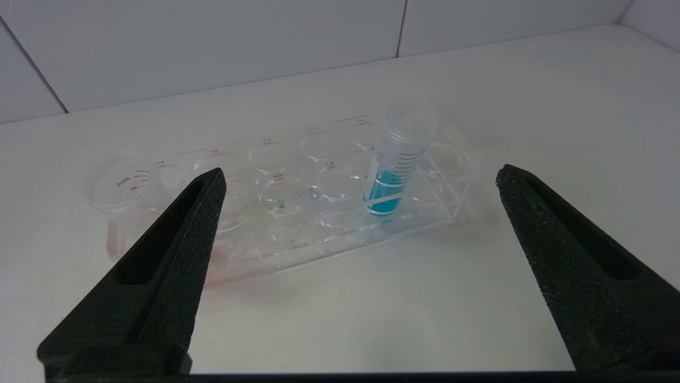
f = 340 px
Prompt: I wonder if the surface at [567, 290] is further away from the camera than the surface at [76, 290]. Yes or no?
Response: no

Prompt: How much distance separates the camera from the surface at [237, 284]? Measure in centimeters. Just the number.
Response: 25.8

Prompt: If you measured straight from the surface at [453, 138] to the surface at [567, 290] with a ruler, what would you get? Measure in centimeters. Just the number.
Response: 30.7

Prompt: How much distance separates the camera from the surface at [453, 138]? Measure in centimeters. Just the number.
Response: 36.9

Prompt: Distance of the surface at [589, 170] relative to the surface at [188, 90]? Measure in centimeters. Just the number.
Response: 44.6

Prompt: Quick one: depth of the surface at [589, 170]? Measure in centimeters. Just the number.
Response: 34.7

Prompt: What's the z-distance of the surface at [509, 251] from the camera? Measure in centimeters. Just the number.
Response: 28.4

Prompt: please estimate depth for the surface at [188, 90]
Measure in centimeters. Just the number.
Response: 39.9

